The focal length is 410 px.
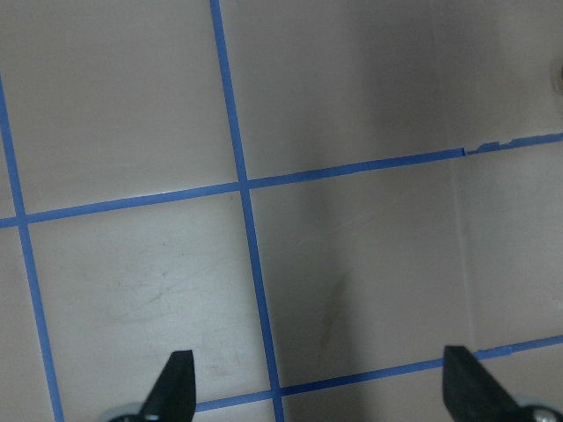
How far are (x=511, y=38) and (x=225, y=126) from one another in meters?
0.343

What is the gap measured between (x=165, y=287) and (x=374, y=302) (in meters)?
0.237

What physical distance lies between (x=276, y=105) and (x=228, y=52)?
7.7 centimetres

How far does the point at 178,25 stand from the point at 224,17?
5.1 cm

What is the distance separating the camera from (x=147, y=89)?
0.442 m

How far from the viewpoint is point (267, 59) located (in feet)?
1.473

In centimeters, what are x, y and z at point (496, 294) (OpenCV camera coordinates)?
(24.9, 10.0, 47.9)

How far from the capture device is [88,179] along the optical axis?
443mm

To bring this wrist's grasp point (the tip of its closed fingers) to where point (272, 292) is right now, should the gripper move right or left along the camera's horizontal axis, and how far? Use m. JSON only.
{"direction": "left", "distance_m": 0.027}

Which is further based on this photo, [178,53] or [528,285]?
[528,285]

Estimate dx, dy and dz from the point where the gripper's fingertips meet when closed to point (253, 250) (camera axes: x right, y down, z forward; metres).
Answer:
(-0.047, -0.014, 0.298)

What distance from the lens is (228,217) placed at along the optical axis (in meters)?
0.455

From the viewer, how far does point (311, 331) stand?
467 millimetres

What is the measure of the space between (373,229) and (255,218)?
0.444 feet

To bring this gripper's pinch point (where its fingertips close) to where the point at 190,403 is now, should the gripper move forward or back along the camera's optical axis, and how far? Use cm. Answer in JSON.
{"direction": "back", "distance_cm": 2.2}

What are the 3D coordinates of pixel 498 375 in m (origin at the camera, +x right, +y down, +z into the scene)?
(0.254, 0.198, 0.484)

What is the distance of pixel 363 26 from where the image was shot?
0.454 meters

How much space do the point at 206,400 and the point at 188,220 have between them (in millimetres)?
207

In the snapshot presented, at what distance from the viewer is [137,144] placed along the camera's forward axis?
0.444 meters

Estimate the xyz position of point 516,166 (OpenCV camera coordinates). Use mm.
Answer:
(270, -51, 473)

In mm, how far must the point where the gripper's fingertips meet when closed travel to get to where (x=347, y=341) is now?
329

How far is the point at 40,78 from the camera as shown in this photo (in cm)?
43.4

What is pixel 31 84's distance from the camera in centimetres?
43.4
